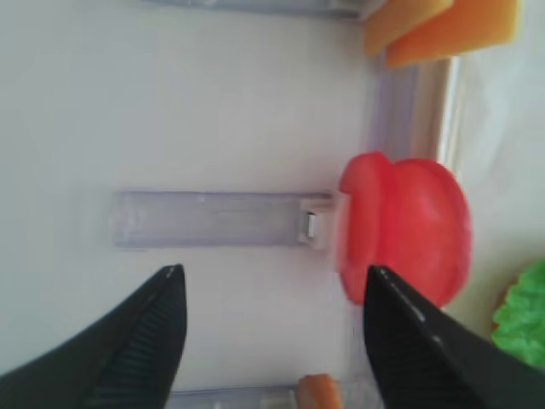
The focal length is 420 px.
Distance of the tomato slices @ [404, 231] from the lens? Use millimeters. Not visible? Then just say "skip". 205
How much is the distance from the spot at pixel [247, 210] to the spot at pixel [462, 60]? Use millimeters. 163
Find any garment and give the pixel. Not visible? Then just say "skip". skip
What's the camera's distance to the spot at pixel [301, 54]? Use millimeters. 251
